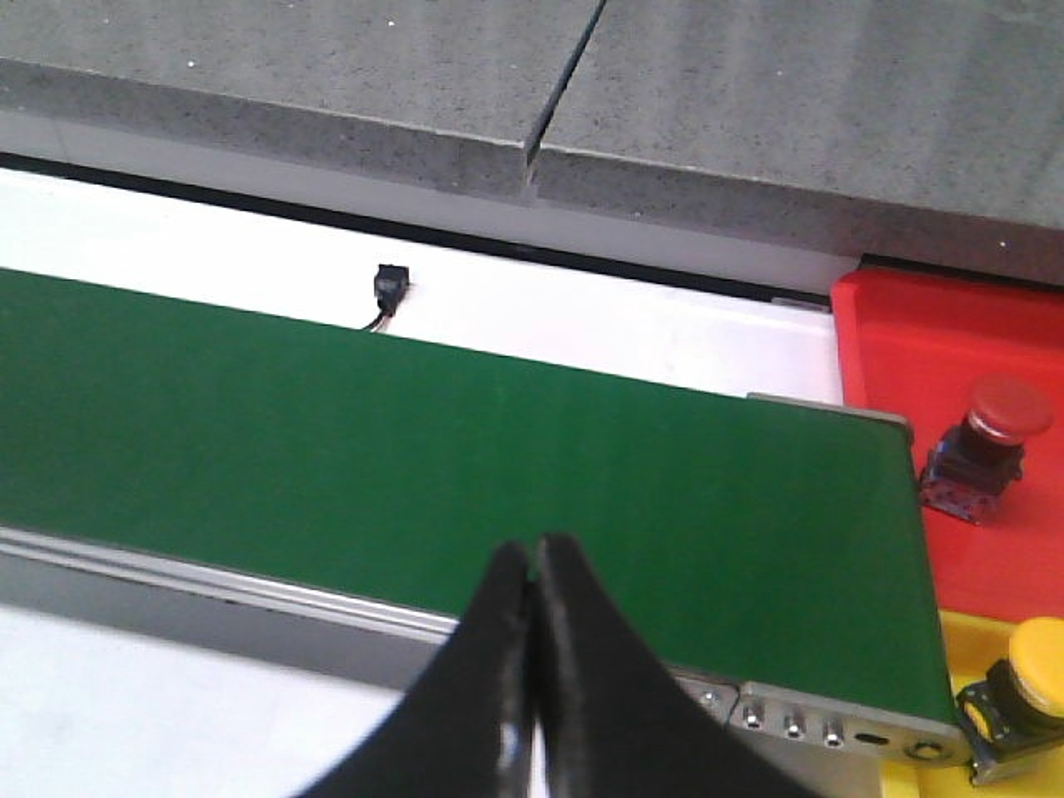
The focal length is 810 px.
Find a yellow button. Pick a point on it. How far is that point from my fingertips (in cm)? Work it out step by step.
Where the fingertips would meet: pixel (542, 603), depth ≈ 11.7 cm
Yellow button: pixel (1036, 644), depth ≈ 30.0 cm
Forward = object depth - fingertip depth = 30.0 - 11.7 = 18.3 cm
Right of the fingertips ≈ 18.2 cm
Down from the fingertips ≈ 6.4 cm
Distance = √(forward² + right² + down²) = √(18.3² + 18.2² + 6.4²) = 26.6 cm
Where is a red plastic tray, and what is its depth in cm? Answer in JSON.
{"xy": [918, 336], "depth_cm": 52.5}
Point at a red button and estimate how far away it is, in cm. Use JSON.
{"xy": [1009, 408], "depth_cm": 38.4}
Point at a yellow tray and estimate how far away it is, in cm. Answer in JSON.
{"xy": [976, 640], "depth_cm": 35.7}
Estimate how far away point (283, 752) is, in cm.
33.5
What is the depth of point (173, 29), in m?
0.600
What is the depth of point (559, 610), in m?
0.091
